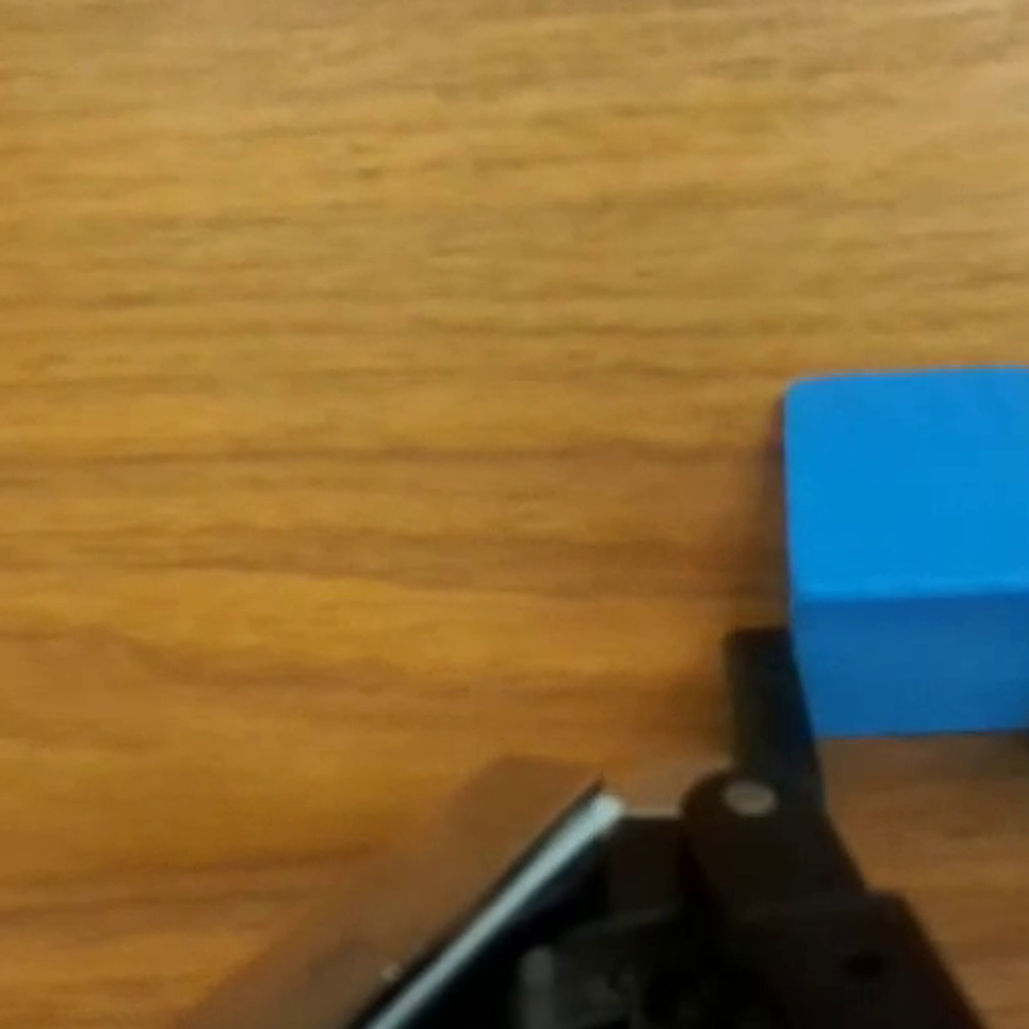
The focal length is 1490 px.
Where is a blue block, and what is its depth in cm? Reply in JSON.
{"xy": [932, 506], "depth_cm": 15.5}
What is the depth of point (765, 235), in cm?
16.7
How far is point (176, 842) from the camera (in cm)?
17.5
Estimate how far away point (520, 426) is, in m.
0.170
